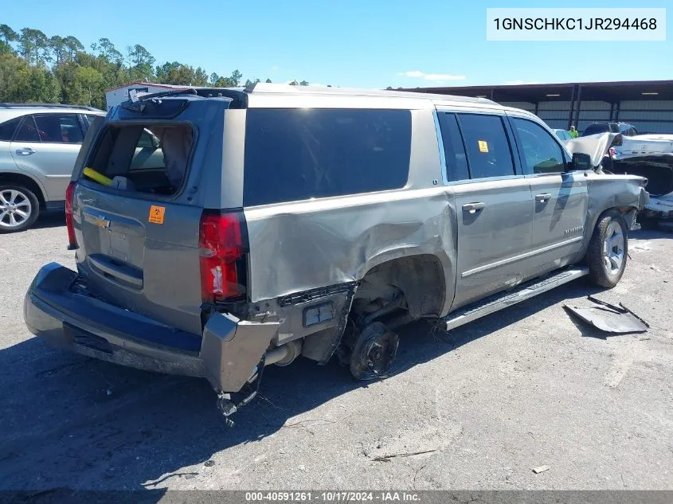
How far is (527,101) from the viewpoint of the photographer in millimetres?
31984

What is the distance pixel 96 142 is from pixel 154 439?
86.1 inches

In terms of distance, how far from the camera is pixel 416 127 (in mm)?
3865

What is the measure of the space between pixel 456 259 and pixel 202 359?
2.12m

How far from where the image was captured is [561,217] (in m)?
5.23

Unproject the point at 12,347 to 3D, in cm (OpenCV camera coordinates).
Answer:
(-262, 77, 432)

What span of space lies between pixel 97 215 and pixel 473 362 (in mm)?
3046

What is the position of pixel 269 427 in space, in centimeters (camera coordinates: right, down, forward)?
(-42, 111, 338)

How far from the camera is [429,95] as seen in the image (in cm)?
414

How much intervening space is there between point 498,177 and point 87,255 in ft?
10.8

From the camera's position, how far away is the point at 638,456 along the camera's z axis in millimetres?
3176

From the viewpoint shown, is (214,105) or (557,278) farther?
(557,278)

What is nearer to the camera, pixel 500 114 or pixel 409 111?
pixel 409 111

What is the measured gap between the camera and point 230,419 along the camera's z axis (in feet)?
11.2

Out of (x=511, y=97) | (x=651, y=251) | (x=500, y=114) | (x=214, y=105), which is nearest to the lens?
(x=214, y=105)

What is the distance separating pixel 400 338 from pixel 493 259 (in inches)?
42.4

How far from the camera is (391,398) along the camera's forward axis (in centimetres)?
374

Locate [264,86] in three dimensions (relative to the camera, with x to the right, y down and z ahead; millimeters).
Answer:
(-425, -970, 3133)

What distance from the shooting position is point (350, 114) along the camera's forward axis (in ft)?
11.4

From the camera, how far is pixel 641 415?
363 cm

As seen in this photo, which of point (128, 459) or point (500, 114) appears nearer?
point (128, 459)

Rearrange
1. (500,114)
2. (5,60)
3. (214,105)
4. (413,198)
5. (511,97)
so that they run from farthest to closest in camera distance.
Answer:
(5,60) > (511,97) > (500,114) > (413,198) > (214,105)

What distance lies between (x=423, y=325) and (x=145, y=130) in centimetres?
297
